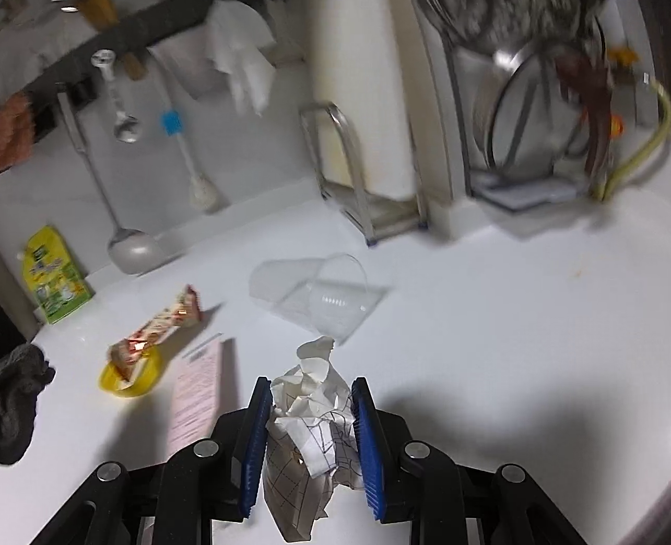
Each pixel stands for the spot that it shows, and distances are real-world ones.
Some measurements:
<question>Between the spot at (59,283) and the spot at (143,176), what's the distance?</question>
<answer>272 millimetres</answer>
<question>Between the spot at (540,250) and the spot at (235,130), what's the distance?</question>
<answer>462 millimetres</answer>
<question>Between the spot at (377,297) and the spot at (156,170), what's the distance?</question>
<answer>419 millimetres</answer>
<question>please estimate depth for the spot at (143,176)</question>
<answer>451 millimetres</answer>
